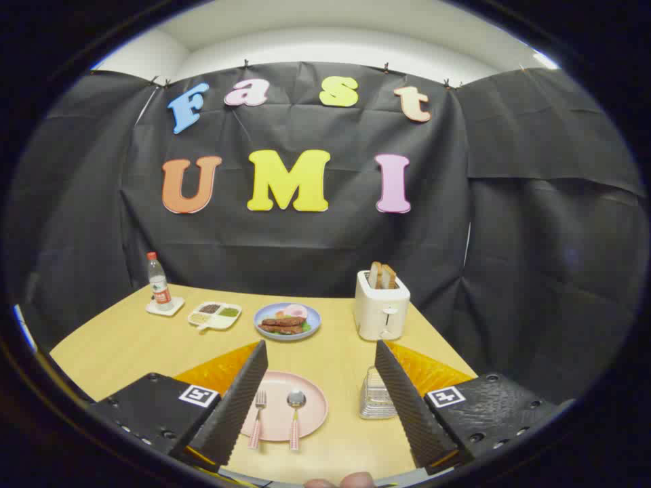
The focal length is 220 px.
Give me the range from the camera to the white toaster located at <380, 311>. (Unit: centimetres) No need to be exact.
52 centimetres or so.

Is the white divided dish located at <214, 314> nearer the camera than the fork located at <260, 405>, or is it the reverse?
The closer one is the fork.

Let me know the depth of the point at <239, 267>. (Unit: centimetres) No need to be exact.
Close to 88 centimetres.

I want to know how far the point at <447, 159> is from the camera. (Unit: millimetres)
Close to 874 millimetres.

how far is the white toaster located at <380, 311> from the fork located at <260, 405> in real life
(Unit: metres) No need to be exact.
About 0.38 metres apart.

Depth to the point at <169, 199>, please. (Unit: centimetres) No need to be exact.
I'd estimate 80 centimetres.

